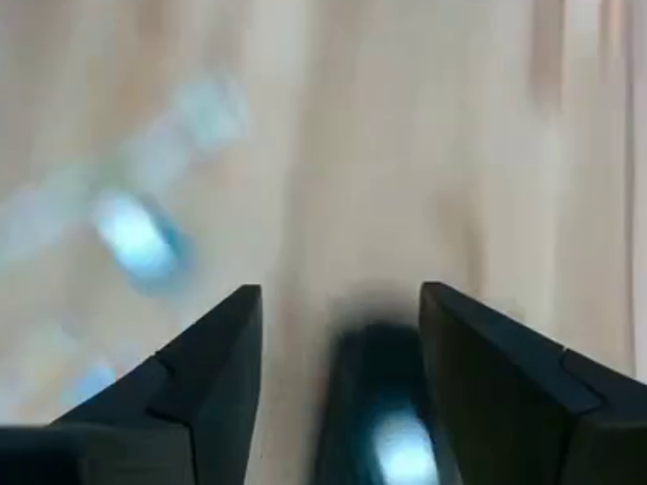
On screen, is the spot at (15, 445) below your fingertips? Yes.
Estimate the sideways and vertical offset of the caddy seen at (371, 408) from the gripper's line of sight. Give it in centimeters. 3.2 cm right and 16.3 cm down, roughly.
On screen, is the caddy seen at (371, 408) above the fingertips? No.
